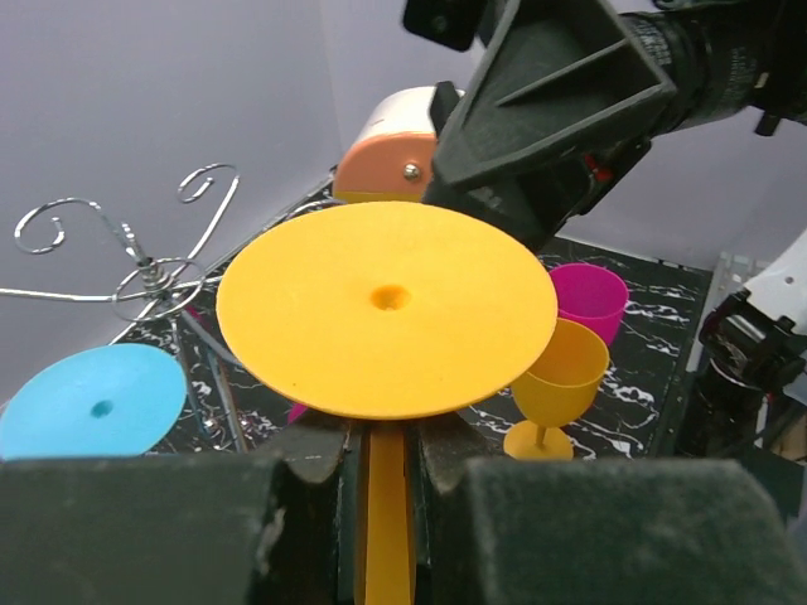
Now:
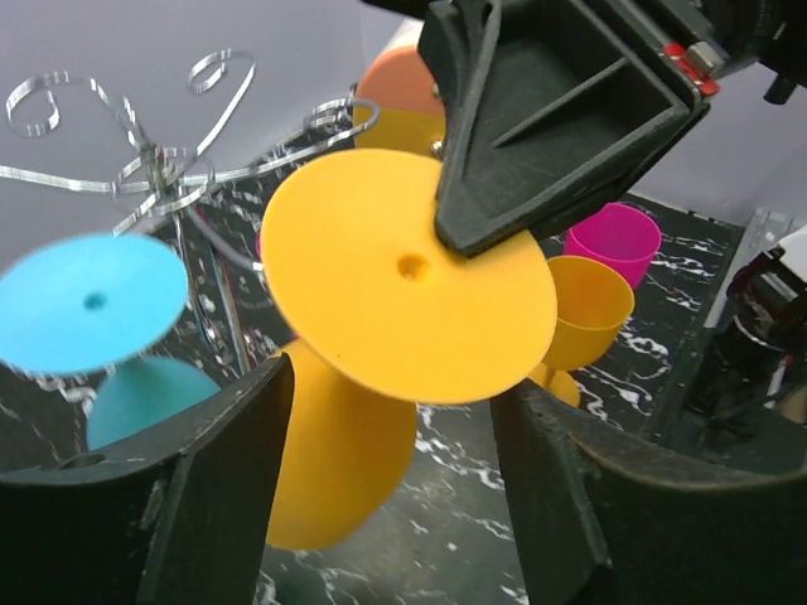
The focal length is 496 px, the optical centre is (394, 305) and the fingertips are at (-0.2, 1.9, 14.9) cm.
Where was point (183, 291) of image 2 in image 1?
[183, 389]
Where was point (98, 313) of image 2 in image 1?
[105, 418]
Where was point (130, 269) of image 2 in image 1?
[134, 374]
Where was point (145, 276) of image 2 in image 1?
[148, 380]
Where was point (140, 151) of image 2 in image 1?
[138, 264]
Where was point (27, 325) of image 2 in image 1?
[40, 438]
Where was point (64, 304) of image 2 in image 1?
[74, 414]
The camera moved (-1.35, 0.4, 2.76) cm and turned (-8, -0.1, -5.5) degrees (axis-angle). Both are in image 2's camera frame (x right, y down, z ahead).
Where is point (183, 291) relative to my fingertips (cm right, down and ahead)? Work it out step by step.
Same point in image 1: (183, 389)
Lens distortion: small
Without the rotation = (183, 389) rotated by (8, 0.1, 5.5) degrees = (183, 299)
Shift in y = 299 - 291 = 8 px, too small to triangulate
Depth ~ 20.0 cm
Right of the camera = (x - centre x) * depth / focal length = (183 - 394) * 20.0 / 496 = -8.5 cm
Down from the camera = (y - centre y) * depth / focal length = (291 - 305) * 20.0 / 496 = -0.6 cm
Offset = (right, down, depth) - fingertips = (-8.5, -0.6, 20.0) - (-0.2, 1.9, 14.9) = (-8.3, -2.5, 5.1) cm
Between the fingers? no
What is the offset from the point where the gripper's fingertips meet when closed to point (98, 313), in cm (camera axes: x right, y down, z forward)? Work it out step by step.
Same point in image 1: (105, 418)
Lens distortion: small
Without the rotation = (105, 418) rotated by (8, 0.1, 5.5) degrees = (105, 320)
Shift in x = 105 - 98 = 7 px, too small to triangulate
Depth ~ 19.3 cm
Right of the camera ~ -11.7 cm
Down from the camera ~ 0.3 cm
Offset = (right, down, depth) - fingertips = (-11.7, 0.3, 19.3) - (-0.2, 1.9, 14.9) = (-11.5, -1.6, 4.4) cm
Between the fingers? no
